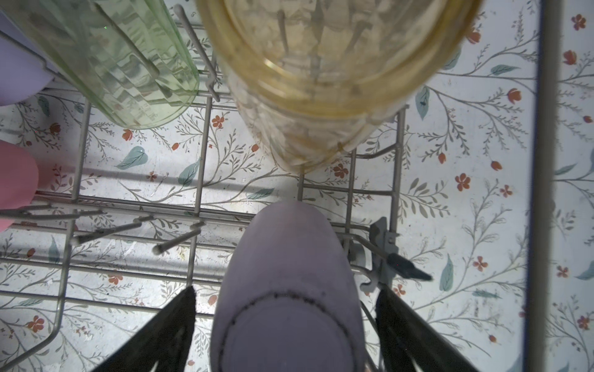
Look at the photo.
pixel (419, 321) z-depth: 7.3 cm
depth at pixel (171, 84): 15.1 cm
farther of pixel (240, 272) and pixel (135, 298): pixel (135, 298)
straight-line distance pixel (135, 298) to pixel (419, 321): 24.7 cm
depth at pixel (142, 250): 21.0 cm
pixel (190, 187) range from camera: 21.2 cm
